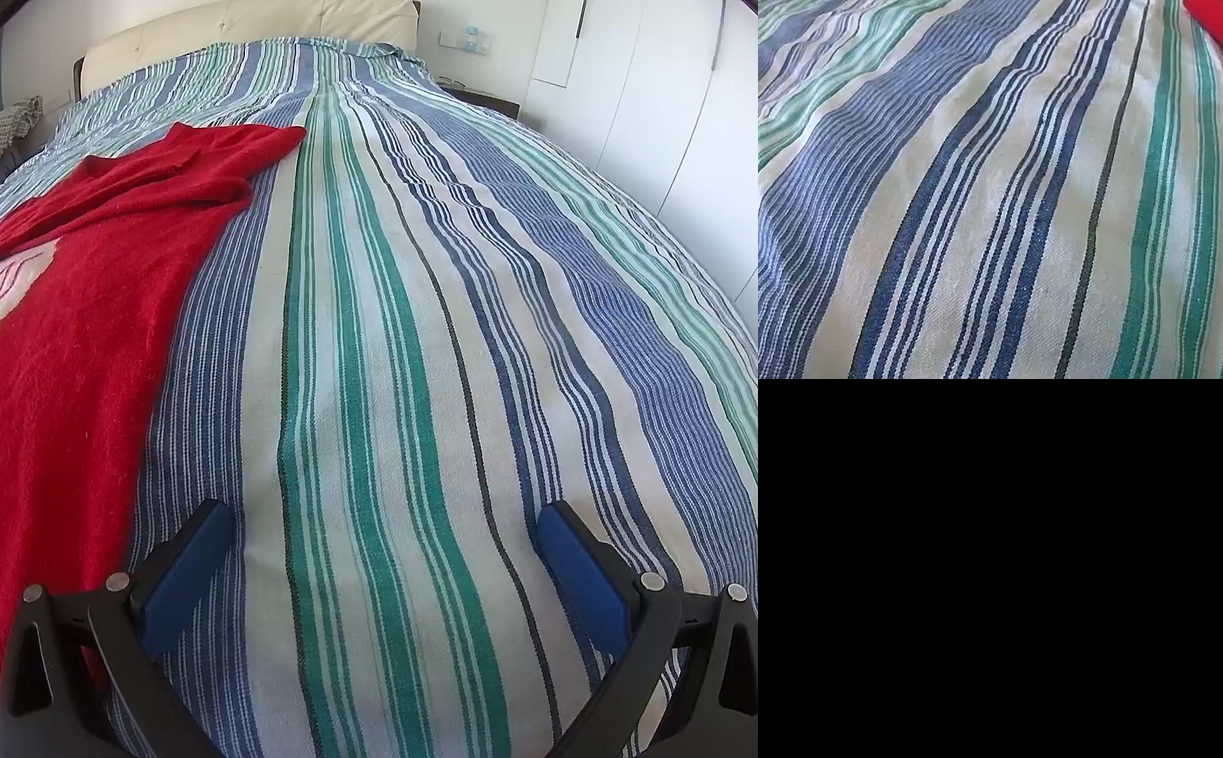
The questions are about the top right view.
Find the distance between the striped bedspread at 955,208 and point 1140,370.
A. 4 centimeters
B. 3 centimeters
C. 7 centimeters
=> C.
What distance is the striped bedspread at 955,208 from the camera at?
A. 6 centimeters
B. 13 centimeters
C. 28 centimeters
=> B.
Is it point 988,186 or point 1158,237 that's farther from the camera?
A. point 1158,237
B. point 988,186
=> B.
